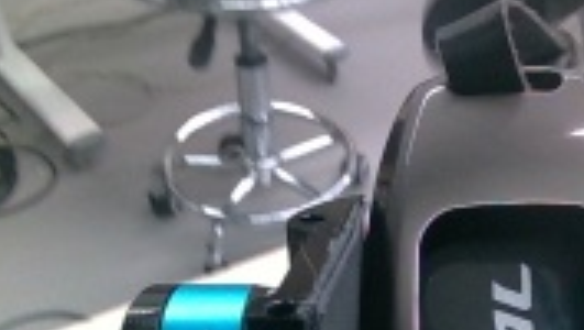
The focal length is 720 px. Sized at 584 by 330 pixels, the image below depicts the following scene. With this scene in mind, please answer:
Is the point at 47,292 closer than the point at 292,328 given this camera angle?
No

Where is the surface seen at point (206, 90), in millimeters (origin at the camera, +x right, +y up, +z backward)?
(-175, 156, -1672)

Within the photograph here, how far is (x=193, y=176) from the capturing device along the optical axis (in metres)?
1.387

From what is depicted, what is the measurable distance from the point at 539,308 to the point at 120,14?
1954mm

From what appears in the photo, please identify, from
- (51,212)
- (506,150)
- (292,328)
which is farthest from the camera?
(51,212)

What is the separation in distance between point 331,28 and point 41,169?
2.634ft

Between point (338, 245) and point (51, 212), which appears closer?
point (338, 245)

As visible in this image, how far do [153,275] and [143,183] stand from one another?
0.806 feet

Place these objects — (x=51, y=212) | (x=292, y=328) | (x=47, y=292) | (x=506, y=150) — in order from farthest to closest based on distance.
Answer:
(x=51, y=212)
(x=47, y=292)
(x=506, y=150)
(x=292, y=328)

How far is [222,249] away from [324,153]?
0.273m

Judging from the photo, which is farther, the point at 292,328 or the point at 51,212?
the point at 51,212

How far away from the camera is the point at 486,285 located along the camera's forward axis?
9.0cm

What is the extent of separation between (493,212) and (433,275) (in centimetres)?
1.1

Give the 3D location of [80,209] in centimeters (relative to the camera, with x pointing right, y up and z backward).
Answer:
(-35.8, -8.4, -136.3)

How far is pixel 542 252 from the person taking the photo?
0.090m

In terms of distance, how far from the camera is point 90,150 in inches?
57.47

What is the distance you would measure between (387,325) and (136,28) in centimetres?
188.0

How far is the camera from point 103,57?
178.8 cm

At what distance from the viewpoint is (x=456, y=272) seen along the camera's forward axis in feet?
0.301

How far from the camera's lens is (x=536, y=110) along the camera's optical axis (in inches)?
4.09

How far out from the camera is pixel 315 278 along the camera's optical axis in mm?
83

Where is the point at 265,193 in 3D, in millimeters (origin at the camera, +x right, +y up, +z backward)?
(-40, -51, -1292)

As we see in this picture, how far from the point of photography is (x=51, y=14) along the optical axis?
6.400 ft
